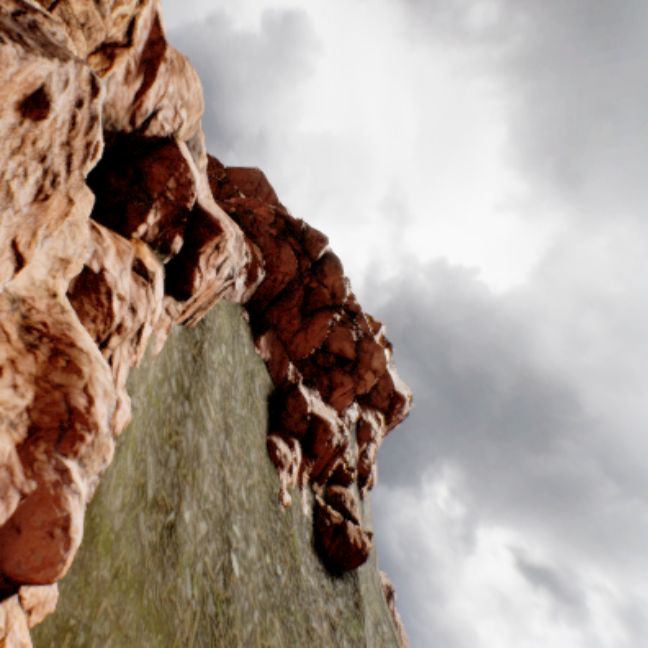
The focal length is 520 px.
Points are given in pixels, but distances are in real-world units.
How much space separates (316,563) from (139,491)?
29.8 meters

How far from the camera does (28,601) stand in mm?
14577

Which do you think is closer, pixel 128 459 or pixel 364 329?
pixel 128 459

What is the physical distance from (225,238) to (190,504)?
47.3 feet

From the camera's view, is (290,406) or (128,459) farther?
(290,406)

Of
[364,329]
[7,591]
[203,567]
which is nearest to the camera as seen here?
[7,591]

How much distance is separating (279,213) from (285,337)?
12.5 m

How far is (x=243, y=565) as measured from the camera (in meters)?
34.4

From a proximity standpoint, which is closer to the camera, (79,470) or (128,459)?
(79,470)

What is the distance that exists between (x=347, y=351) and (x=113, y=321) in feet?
153

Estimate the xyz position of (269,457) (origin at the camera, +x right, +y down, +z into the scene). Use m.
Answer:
(-5.05, 11.22, 45.61)

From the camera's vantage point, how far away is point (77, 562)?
17.8 meters

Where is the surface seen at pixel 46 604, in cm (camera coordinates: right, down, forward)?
(-875, 873, 1600)

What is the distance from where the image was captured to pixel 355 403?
73.2 metres

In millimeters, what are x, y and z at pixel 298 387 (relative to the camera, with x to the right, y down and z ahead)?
(-2955, 6102, 53247)

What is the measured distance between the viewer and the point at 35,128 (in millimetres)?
7793

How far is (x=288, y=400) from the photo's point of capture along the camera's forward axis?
169 ft

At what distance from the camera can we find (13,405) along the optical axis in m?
12.0

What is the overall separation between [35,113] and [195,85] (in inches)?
823

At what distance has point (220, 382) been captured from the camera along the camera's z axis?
3624 cm

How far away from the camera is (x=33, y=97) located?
24.0 ft

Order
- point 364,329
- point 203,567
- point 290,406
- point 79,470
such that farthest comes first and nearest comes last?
point 364,329 > point 290,406 > point 203,567 > point 79,470

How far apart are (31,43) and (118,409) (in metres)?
14.7
